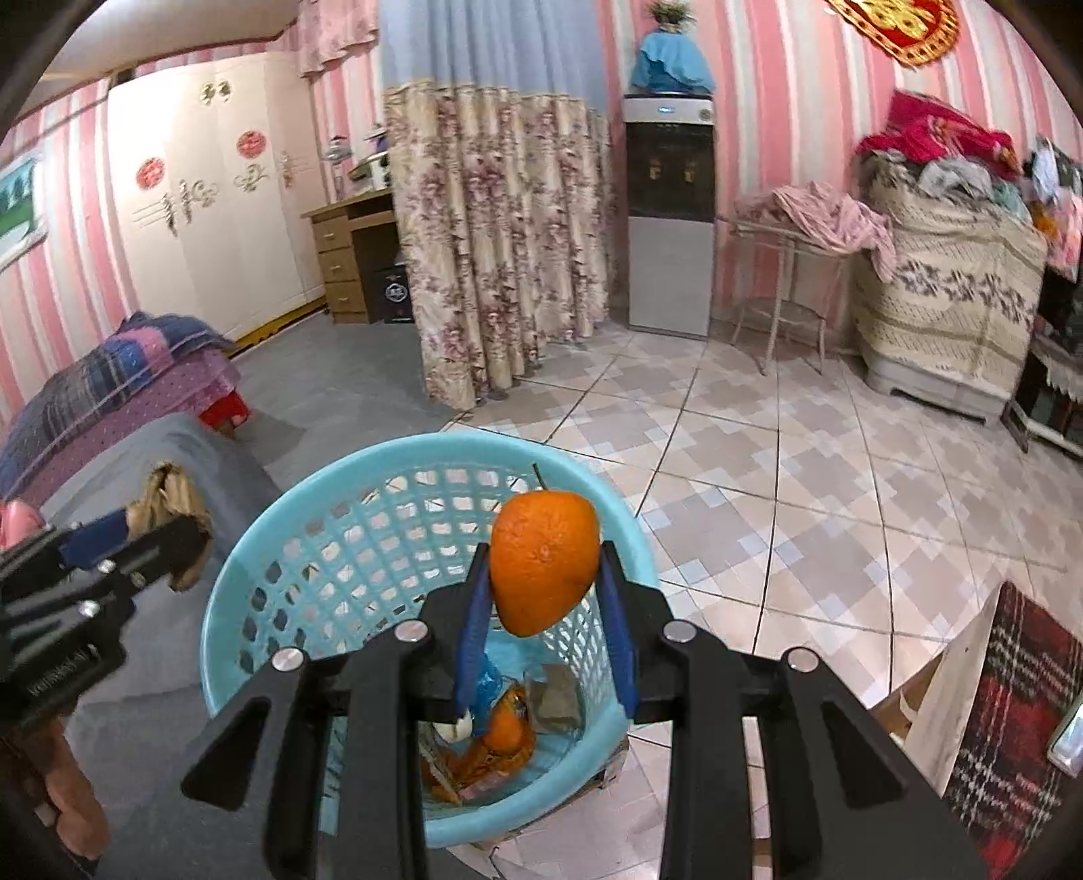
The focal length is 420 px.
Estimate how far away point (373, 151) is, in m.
1.87
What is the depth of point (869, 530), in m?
0.74
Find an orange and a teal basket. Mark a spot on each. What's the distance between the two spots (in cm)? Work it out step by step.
Orange: pixel (547, 545), depth ≈ 10.4 cm
Teal basket: pixel (347, 554), depth ≈ 28.1 cm
Gap in the image plane ≈ 15.8 cm
Depth gap = 28.1 - 10.4 = 17.7 cm
Total distance = √(gap in the image plane² + depth gap²) = √(15.8² + 17.7²) = 23.7 cm
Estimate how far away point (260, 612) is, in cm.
20.3
